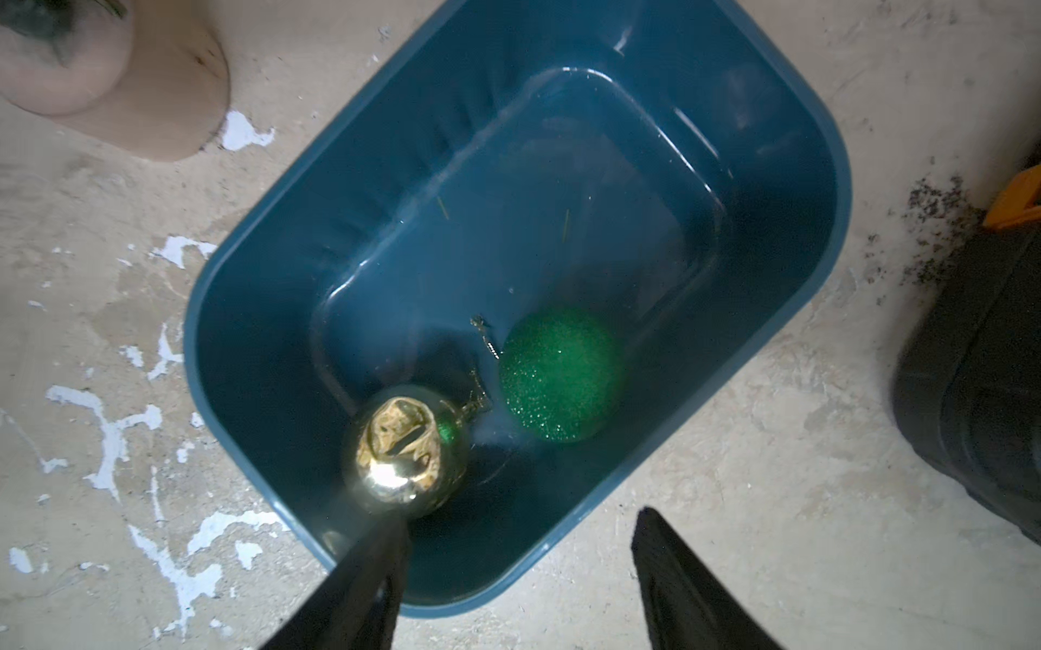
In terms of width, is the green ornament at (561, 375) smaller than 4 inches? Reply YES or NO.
YES.
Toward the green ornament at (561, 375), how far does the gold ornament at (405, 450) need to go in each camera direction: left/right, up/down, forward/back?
Right: 2.5 inches; up: 1.2 inches; back: 0.2 inches.
